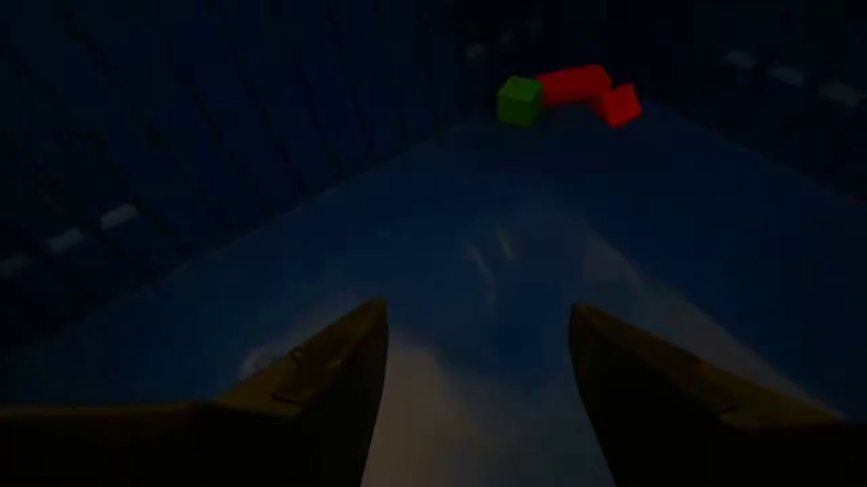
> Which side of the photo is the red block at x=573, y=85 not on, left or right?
Left.
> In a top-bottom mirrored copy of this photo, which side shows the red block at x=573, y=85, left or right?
Right.
